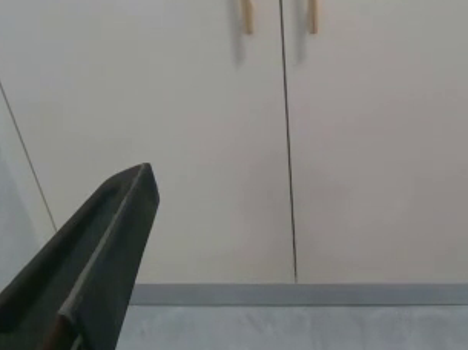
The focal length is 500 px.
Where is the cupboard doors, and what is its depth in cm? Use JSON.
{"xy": [273, 71], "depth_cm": 69.4}
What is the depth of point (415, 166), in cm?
78.1
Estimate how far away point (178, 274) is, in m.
0.915
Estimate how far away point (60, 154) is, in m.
0.763
